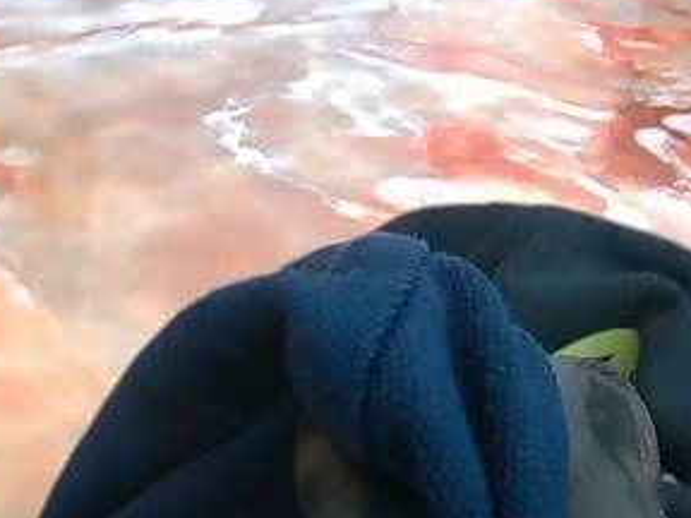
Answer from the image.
How far back from the lens is pixel 545,231?
Answer:
roughly 0.199m
How far back from the lens is pixel 154,464?
Answer:
roughly 0.110m
How far back from the lens is pixel 406,195?
Answer:
roughly 0.363m
How far back from the lens is pixel 20,286?
Answer:
roughly 0.295m
